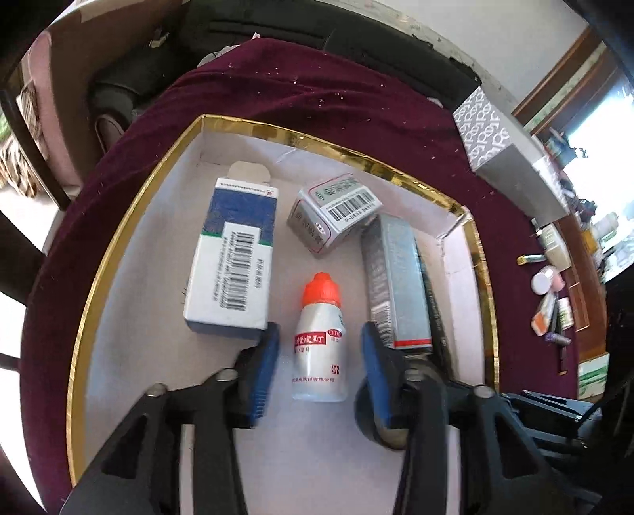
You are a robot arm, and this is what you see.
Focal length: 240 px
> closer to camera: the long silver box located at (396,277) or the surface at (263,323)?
the surface at (263,323)
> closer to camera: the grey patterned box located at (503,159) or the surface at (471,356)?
the surface at (471,356)
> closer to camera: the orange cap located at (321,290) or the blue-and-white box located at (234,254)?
the blue-and-white box
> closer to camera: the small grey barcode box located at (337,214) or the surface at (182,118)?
the small grey barcode box located at (337,214)
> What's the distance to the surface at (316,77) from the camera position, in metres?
0.259 metres
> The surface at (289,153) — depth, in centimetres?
14.8 centimetres
